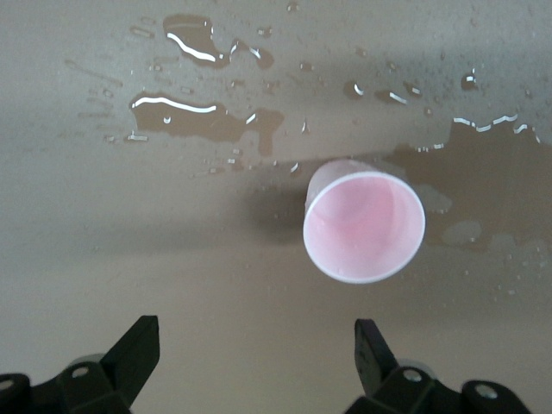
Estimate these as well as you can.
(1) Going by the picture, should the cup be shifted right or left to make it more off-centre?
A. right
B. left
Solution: A. right
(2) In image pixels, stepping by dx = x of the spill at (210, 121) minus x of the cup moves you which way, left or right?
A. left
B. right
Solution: A. left
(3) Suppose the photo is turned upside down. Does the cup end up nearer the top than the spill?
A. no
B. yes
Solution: B. yes
